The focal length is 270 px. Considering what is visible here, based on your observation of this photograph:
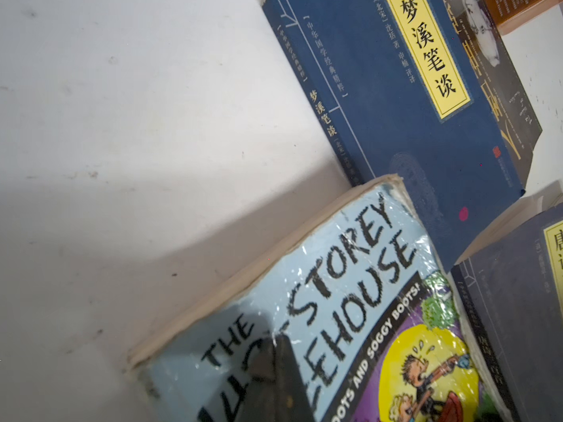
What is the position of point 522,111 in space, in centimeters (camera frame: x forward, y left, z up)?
(29.5, -26.2, 10.2)

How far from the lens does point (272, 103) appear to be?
13.4 cm

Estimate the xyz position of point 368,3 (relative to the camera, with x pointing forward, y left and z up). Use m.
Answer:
(0.170, -0.056, 0.127)

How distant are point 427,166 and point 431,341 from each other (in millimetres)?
102

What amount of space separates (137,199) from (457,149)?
0.688ft

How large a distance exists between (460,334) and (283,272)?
103 mm

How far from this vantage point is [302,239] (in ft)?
0.362

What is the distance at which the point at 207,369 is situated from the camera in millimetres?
91

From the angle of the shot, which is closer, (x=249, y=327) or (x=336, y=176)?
(x=249, y=327)

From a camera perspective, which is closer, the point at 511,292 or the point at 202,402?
the point at 202,402

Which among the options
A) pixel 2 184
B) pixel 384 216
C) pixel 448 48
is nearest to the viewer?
pixel 2 184

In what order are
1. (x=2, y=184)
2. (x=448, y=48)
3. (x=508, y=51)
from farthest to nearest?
(x=508, y=51)
(x=448, y=48)
(x=2, y=184)

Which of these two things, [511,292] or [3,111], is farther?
[511,292]

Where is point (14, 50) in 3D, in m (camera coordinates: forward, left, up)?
(0.085, 0.091, 0.051)

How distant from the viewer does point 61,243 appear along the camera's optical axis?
8.7 cm

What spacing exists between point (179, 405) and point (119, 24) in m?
0.134

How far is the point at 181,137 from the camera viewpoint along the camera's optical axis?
4.28 inches

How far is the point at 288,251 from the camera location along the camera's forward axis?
0.350ft

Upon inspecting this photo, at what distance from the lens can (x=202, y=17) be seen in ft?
0.393

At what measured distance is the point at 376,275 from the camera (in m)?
0.122

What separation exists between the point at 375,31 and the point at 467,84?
0.095m

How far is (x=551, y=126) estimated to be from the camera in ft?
1.117
